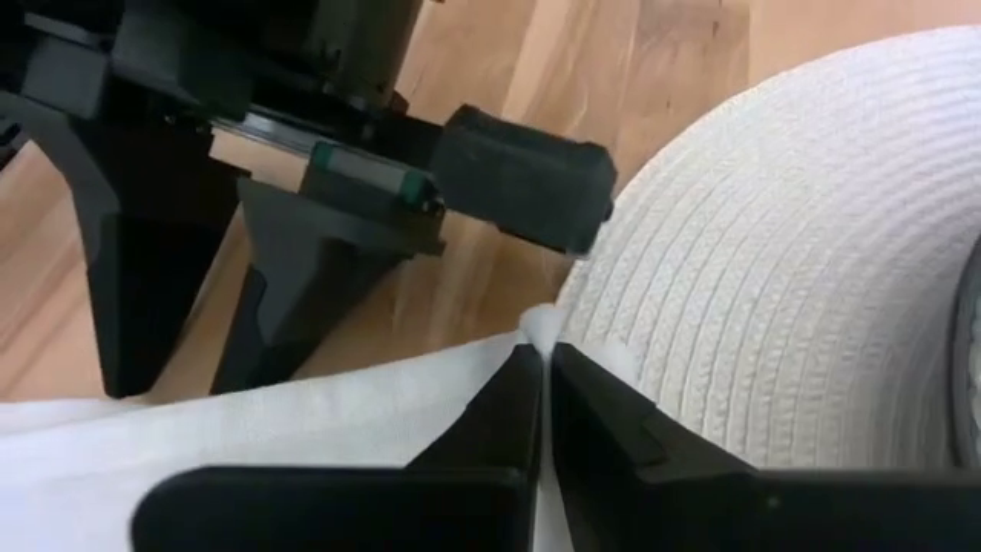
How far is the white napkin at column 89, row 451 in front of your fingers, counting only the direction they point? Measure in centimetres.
0.6 centimetres.

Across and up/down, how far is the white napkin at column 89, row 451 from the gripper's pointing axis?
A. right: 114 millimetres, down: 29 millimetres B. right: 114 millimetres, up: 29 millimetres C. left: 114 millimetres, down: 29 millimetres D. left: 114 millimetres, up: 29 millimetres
C

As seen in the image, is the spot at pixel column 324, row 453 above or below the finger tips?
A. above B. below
B

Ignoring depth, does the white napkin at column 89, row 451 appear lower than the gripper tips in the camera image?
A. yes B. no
A

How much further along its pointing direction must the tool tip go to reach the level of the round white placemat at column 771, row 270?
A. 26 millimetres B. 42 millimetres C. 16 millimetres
B

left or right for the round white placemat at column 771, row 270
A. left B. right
B

